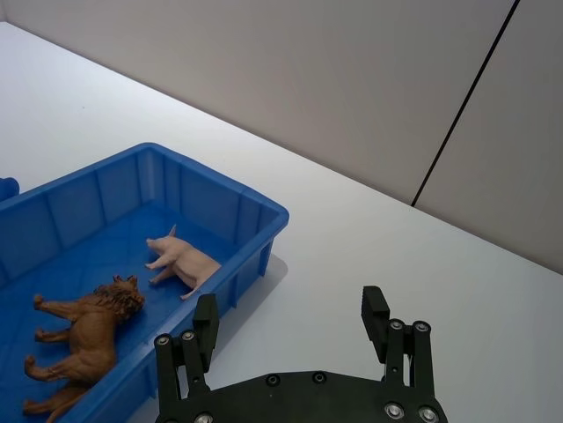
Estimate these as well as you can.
Find the distance between the point at (284,280) and the camera.
~339 millimeters

please estimate depth for the point at (29,263)
~286 millimeters

Judge whether the point at (450,150) lies more than 200 millimeters away from the camera. Answer yes or no.
Yes

i need the depth for the point at (250,226)
~339 millimeters

What's the camera's distance to the point at (187,14)?
~542 millimeters

What depth would a depth sensor at the camera report for the point at (64,116)?
~513 millimeters

